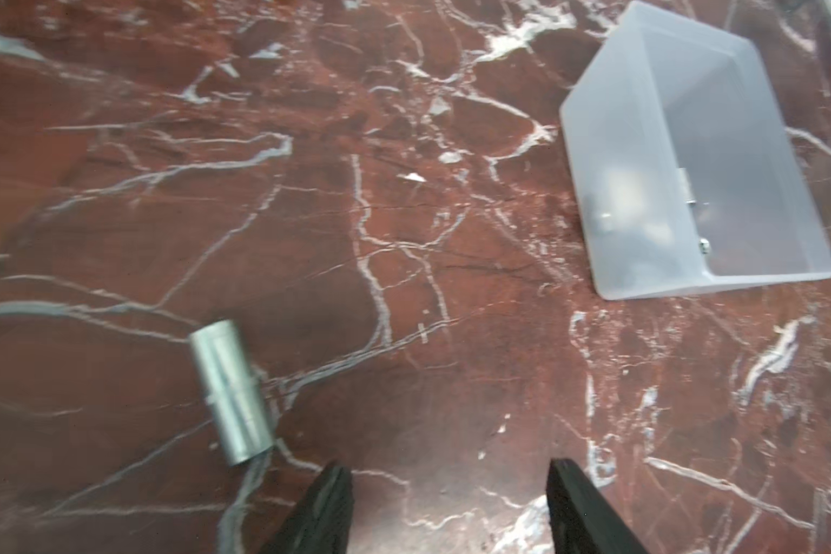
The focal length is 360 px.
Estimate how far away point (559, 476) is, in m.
0.086
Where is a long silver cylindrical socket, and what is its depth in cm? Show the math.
Pixel: (231, 389)
Edges: (208, 325), (256, 457)
Apparent span = √((256 - 208)² + (457 - 325)²) = 140 px
Real span ≈ 4.8 cm
Distance from the camera = focal length × real span / apparent span = 360 × 4.8 / 140 = 12.3 cm
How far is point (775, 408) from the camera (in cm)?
25.8
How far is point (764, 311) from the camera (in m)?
0.282
